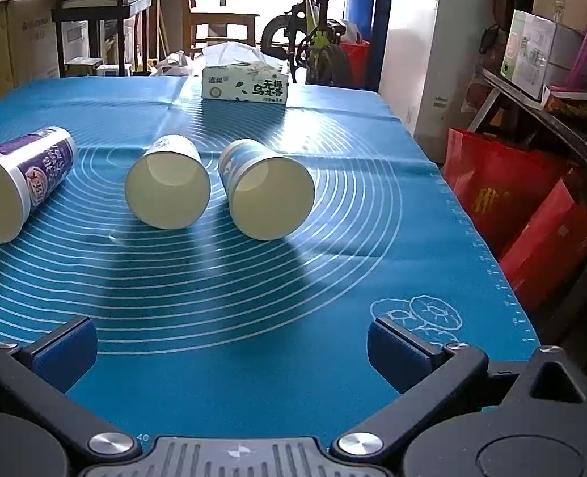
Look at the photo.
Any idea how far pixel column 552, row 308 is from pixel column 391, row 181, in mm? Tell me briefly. Close to 738 mm.
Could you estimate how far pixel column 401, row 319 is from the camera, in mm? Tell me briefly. Around 288 mm.
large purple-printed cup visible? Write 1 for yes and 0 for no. 1
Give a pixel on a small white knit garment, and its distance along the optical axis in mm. I don't see a small white knit garment.
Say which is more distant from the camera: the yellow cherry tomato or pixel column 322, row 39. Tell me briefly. There isn't a yellow cherry tomato in this view.
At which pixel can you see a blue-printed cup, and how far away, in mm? column 266, row 189, 322 mm
